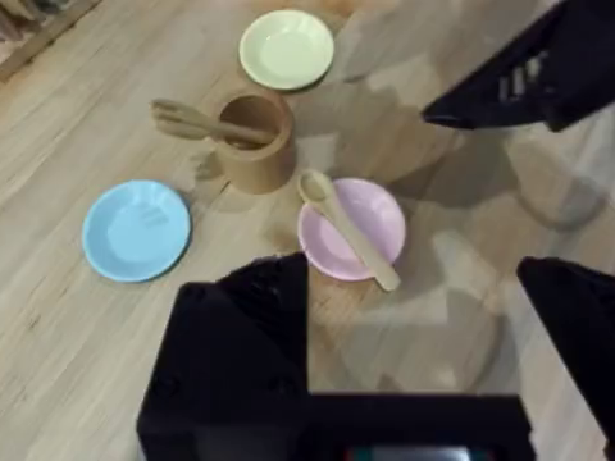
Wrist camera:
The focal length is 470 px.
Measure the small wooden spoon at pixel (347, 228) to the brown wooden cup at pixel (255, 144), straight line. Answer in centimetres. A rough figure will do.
9 cm

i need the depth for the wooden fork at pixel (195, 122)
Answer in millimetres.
292 mm

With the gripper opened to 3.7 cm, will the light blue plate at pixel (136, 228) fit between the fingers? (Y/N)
N

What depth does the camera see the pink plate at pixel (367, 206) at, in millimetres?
353 mm

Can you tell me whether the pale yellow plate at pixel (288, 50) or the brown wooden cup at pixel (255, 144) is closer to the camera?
The brown wooden cup

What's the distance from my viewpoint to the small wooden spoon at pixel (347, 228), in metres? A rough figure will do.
0.34 m

